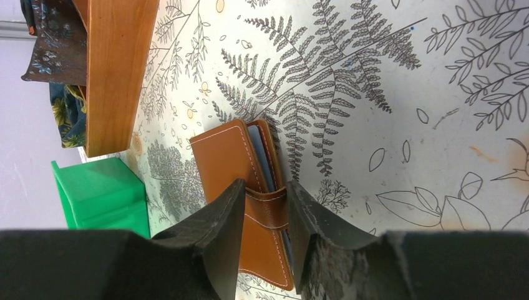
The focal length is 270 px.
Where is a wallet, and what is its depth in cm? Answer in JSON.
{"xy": [232, 159], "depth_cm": 16.4}
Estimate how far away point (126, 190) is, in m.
0.33
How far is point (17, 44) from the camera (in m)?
0.60
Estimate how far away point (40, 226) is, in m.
0.59
